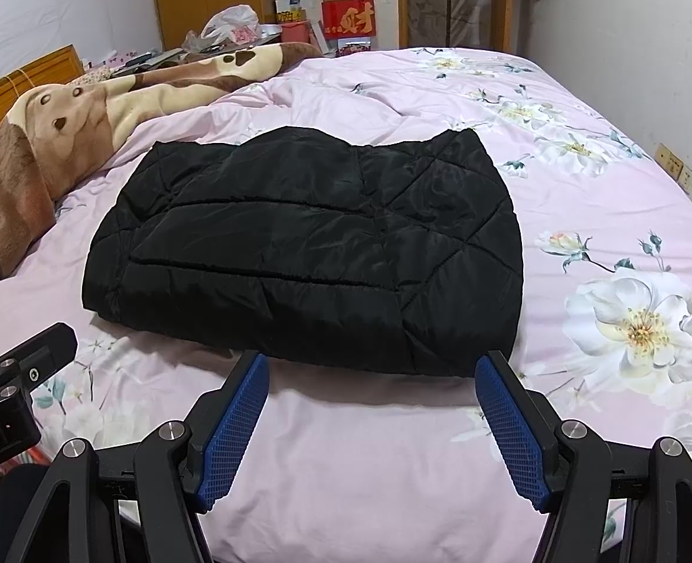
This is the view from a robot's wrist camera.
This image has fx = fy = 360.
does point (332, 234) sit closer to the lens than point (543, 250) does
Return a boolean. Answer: true
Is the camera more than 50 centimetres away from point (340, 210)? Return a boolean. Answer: false
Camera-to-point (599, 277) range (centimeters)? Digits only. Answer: 35.4
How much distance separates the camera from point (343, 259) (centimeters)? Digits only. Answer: 30.0
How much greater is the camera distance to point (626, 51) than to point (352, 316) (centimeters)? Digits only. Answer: 74.7
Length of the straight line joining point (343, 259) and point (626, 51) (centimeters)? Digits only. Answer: 178.9
